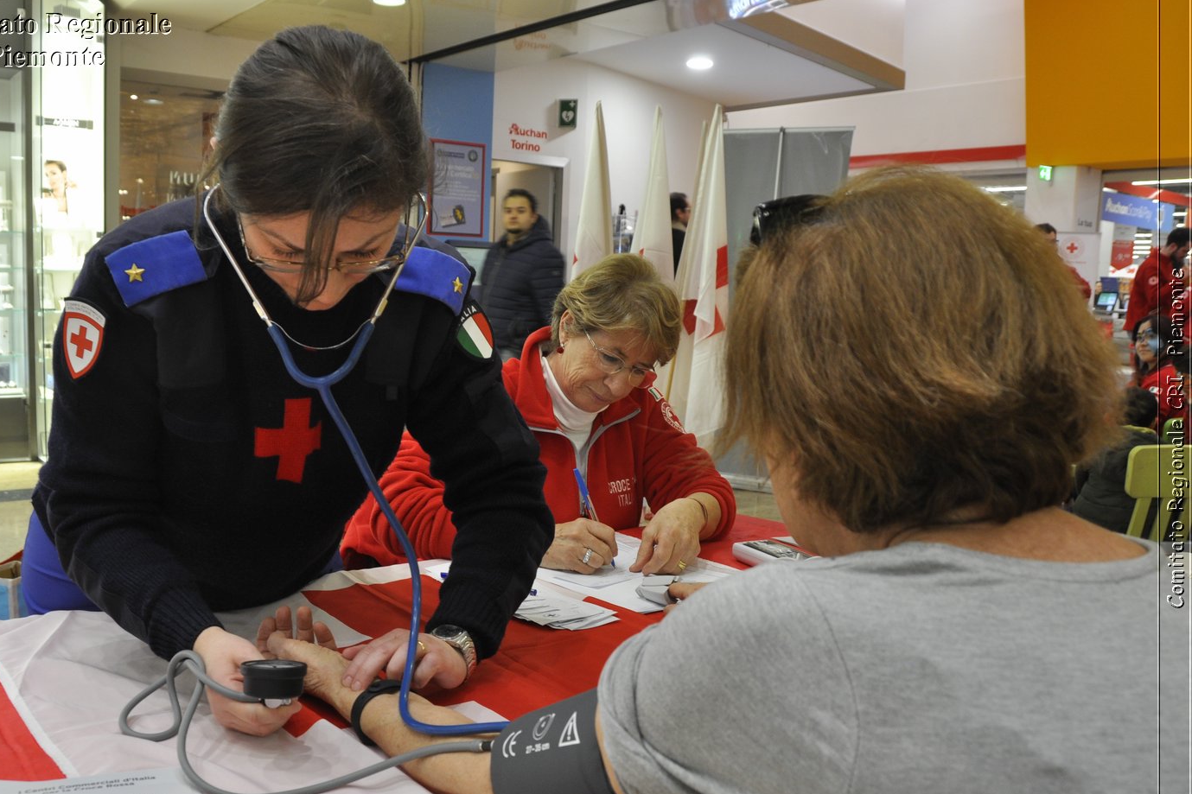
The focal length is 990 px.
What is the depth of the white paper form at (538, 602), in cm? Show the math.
Endpoints: (419, 566), (616, 620)
Actual size ~ 31.2 cm
Apparent size = sqrt((616 - 419)**2 + (620 - 566)**2) = 204 px
Distance from the camera = focal length * actual size / apparent size = 990 * 31.2 / 204 = 151.4 cm
